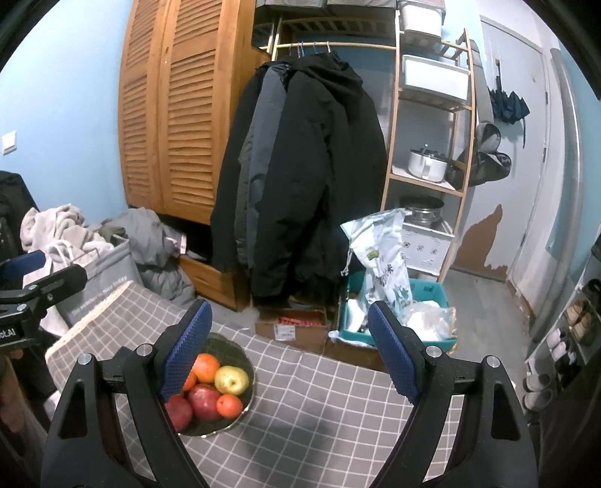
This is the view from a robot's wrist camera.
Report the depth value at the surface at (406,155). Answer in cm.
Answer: roughly 90.0 cm
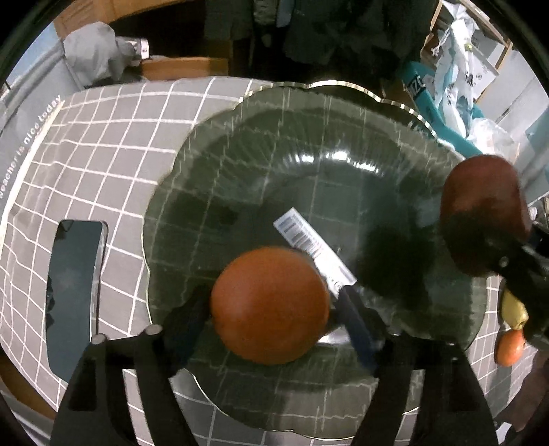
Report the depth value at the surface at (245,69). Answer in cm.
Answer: roughly 52.4 cm
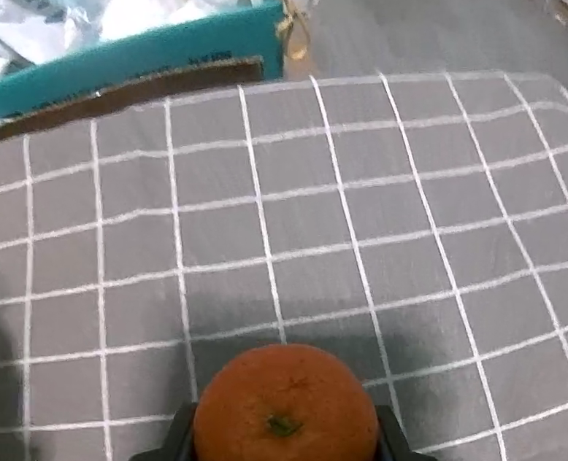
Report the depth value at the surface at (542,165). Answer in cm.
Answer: roughly 22.0 cm
